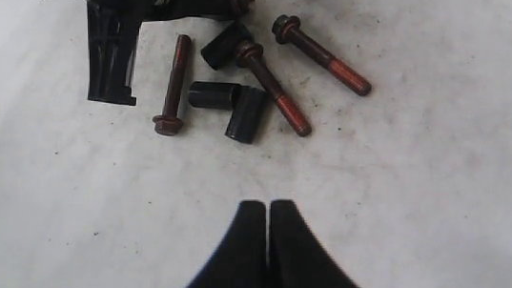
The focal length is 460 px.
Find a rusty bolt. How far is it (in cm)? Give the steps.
Pixel: (250, 51)
Opposite edges: (240, 44), (311, 127)
Size in the image = sqrt((311 - 240)**2 + (127 - 44)**2) = 109 px
Real size ~ 7.1 cm
Distance from the camera = focal length * real size / size in the image = 460 * 7.1 / 109 = 30.0 cm
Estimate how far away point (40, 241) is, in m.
0.34
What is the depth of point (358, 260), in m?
0.24
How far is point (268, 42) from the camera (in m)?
0.31
